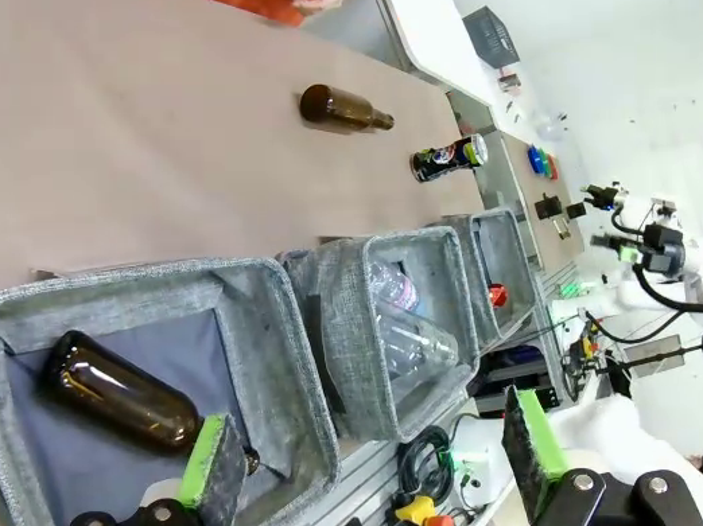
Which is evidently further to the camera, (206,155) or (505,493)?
(505,493)

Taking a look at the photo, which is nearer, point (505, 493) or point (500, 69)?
point (505, 493)

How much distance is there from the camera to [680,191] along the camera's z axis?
9.198 ft

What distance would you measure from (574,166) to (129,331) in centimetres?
344.9

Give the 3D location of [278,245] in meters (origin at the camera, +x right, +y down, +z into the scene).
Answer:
(-0.083, -0.020, 0.546)

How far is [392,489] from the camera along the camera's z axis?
0.810 m

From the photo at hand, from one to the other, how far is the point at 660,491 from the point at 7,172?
1.410 feet

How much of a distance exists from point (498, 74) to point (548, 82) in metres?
1.446

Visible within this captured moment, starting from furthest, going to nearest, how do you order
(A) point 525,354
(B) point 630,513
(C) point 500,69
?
(A) point 525,354
(C) point 500,69
(B) point 630,513

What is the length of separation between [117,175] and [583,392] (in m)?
2.147

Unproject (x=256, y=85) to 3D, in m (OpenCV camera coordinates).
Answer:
(-0.120, -0.227, 0.586)

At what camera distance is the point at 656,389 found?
119.41 inches

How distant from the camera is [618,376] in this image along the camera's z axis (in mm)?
2334

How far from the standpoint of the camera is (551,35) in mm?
3047

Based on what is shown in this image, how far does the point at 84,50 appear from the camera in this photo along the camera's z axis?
15.47 inches

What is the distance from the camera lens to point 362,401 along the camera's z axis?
47.9 centimetres

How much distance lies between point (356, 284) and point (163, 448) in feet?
0.771

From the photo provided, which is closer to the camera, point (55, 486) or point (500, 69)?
point (55, 486)

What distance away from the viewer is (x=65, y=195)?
356 mm

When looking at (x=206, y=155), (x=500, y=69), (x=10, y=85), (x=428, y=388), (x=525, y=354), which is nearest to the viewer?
(x=10, y=85)

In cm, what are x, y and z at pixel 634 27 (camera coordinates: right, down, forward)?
(198.8, -169.1, 275.8)

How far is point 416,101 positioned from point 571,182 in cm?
270.7

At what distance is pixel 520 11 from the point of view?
2.822 meters
